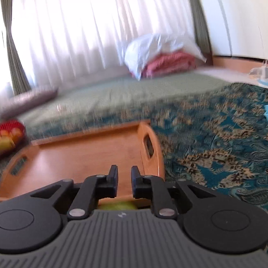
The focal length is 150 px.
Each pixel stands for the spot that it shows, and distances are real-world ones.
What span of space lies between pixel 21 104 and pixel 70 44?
853 mm

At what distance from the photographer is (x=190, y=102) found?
1.821ft

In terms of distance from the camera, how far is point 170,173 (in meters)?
0.261

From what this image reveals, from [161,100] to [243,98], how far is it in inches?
14.02

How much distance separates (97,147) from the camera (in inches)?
14.72

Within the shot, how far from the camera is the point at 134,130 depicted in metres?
0.419

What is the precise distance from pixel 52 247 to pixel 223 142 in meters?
0.349

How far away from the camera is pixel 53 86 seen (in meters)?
1.592

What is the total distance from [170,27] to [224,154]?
1.698 meters

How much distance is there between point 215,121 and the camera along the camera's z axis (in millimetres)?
388

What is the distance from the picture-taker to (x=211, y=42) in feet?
4.223

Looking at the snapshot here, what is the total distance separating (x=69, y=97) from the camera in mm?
1221

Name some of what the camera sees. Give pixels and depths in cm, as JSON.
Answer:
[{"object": "green fruit", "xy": [118, 205], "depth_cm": 19.5}]

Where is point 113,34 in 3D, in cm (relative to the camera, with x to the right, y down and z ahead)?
(-19.7, -107.3, 139.9)

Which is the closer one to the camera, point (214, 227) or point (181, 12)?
point (214, 227)

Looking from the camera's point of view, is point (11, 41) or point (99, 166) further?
point (11, 41)

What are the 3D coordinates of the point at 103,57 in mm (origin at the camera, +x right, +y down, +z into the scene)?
(-325, -830, 1507)

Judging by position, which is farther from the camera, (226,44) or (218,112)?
(226,44)
